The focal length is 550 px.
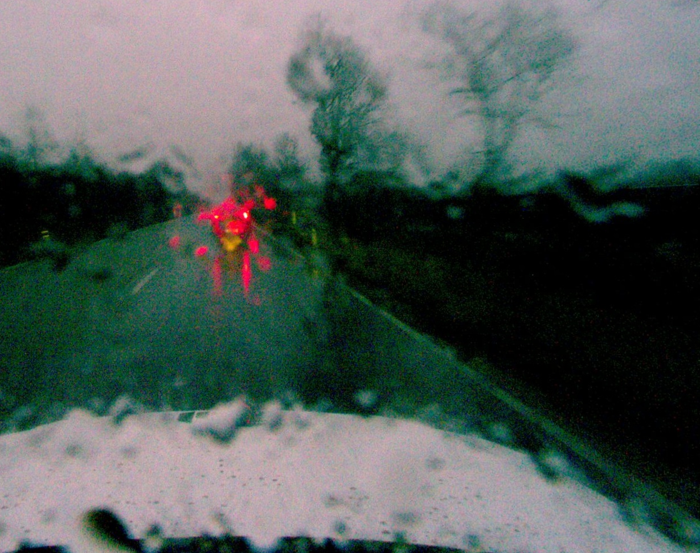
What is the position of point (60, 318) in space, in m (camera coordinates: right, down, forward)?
(-3.92, 0.61, 7.04)

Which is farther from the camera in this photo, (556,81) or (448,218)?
(448,218)

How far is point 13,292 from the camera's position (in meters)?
8.82

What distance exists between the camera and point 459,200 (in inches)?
685

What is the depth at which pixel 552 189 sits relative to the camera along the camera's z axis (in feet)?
40.2

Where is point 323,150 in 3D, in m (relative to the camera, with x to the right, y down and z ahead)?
(-1.37, -6.43, 28.58)

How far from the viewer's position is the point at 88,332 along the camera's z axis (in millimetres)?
6344

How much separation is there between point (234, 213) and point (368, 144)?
10029 millimetres

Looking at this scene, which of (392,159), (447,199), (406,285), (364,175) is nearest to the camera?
(406,285)

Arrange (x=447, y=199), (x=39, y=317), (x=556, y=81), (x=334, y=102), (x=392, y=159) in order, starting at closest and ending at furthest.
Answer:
1. (x=39, y=317)
2. (x=556, y=81)
3. (x=447, y=199)
4. (x=392, y=159)
5. (x=334, y=102)

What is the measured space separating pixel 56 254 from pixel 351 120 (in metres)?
18.1

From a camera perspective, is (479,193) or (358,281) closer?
(358,281)

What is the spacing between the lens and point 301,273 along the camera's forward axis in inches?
739

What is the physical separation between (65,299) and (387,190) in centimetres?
1761

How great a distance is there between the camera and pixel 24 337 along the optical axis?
236 inches

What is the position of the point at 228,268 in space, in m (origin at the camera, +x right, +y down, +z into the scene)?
(-4.64, -0.26, 20.92)

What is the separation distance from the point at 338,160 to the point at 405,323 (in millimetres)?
20973

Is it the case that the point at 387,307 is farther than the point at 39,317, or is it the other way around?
the point at 387,307

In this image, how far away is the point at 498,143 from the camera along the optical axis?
53.1 ft

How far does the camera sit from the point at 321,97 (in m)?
28.1

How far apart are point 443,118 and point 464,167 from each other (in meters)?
1.68

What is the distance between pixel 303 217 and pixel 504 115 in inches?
264

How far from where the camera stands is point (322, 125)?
1098 inches
